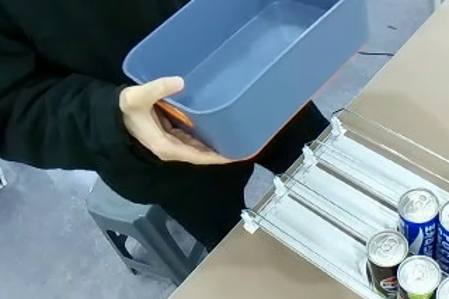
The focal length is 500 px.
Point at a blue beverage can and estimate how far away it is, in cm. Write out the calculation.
Location: (418, 204)
Edge pixels: (401, 222), (437, 222)
Size in the image = 437 - 401 = 36 px
Real size ≈ 4.3 cm
Distance = focal length * real size / size in the image = 500 * 4.3 / 36 = 59.7 cm
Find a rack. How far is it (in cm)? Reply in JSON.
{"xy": [340, 193], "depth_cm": 79.4}
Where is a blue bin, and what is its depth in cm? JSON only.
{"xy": [260, 41], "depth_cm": 67.4}
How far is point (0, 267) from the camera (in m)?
2.00
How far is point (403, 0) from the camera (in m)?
2.34
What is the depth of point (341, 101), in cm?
208.8
